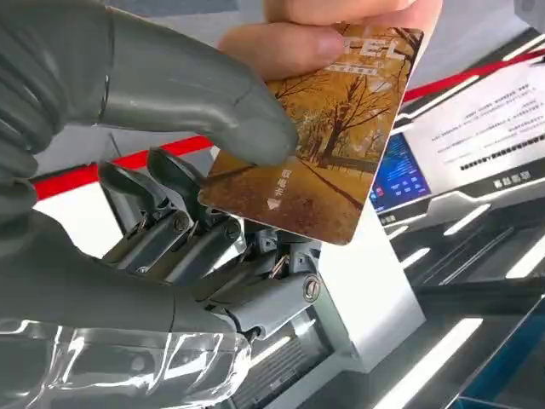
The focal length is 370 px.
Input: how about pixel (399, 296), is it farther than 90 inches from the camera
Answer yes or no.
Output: Yes
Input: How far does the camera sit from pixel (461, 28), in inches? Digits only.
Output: 160.6
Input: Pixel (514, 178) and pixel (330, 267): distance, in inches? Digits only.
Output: 176.9
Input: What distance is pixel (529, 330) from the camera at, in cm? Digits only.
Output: 253.5
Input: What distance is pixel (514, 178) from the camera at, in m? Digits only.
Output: 5.948
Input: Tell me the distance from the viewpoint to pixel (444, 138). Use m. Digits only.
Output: 6.395
